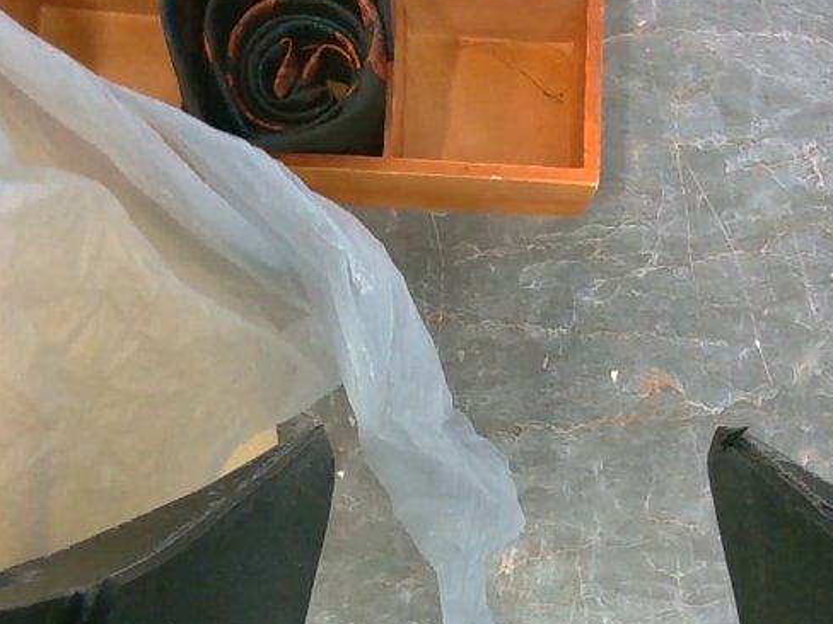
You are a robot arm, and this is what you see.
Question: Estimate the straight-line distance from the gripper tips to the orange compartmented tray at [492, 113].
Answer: 247 millimetres

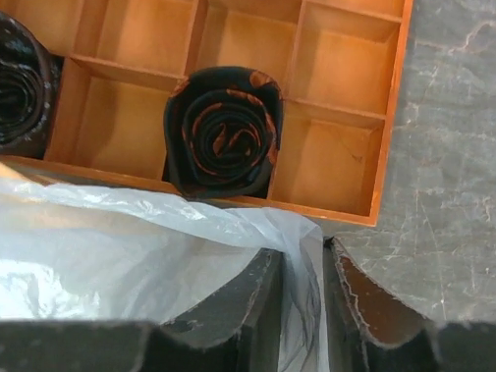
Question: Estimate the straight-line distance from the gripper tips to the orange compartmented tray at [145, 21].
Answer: 313 millimetres

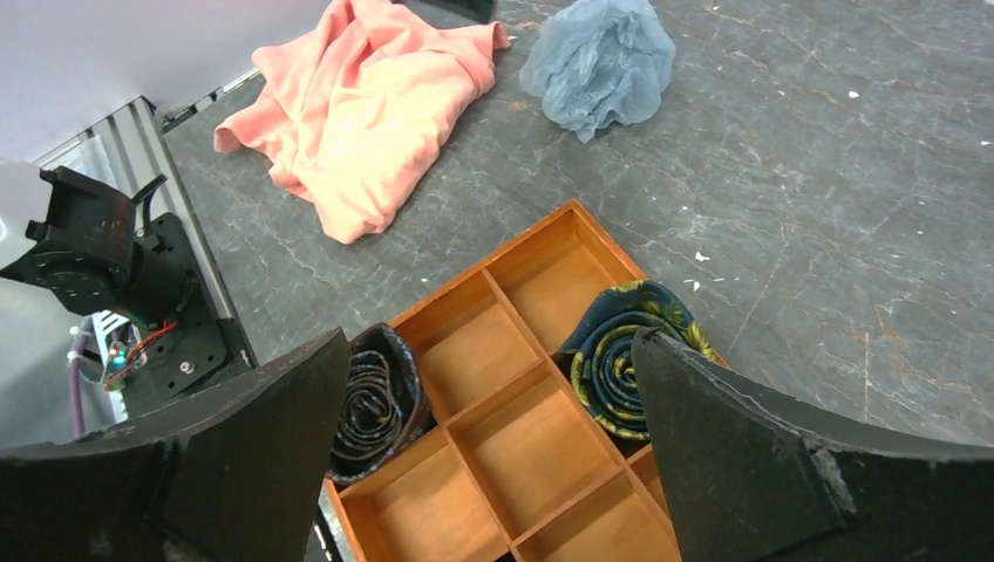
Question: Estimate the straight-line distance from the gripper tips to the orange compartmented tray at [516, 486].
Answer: 237 millimetres

